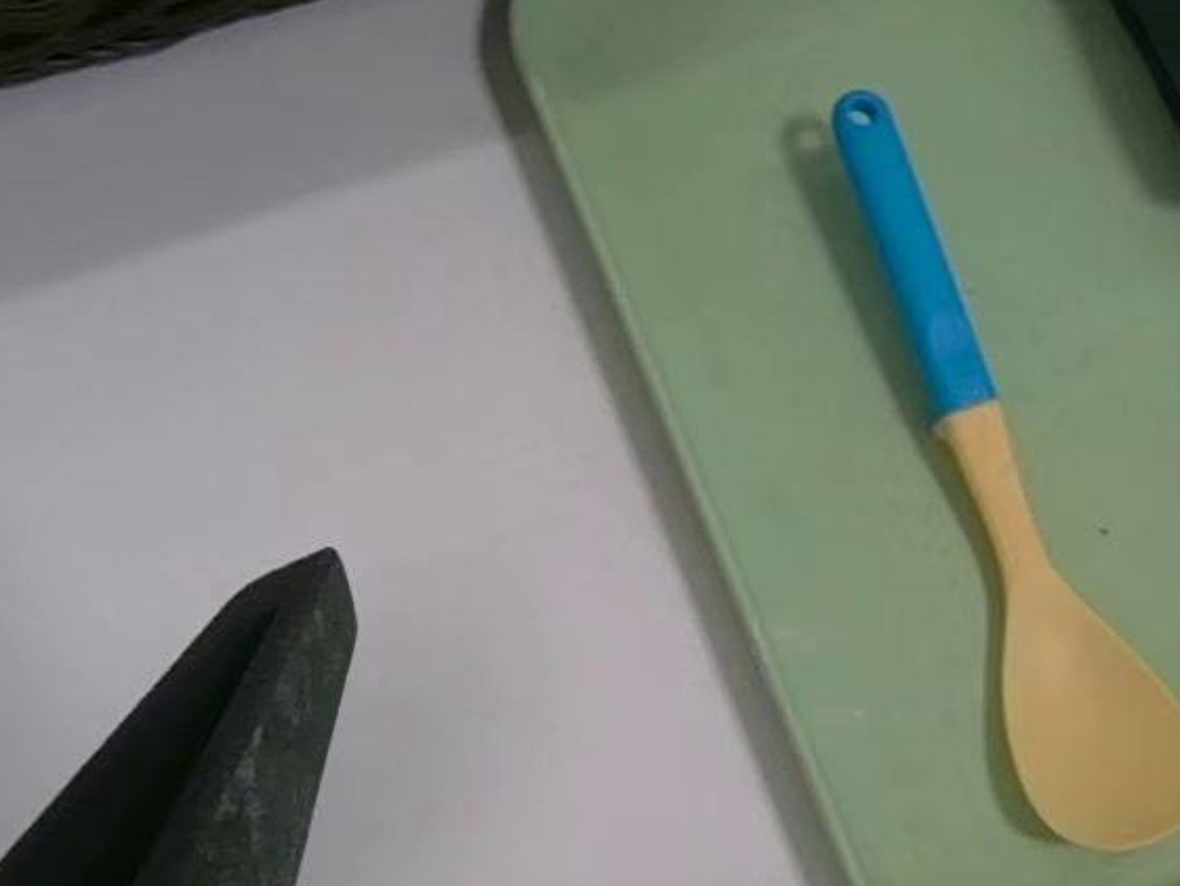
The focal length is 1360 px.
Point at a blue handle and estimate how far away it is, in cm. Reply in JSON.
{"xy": [865, 127], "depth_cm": 30.4}
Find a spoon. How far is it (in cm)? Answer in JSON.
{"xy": [1109, 758], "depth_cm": 29.6}
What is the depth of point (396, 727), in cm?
29.1
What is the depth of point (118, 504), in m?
0.29
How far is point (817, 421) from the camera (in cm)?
31.1
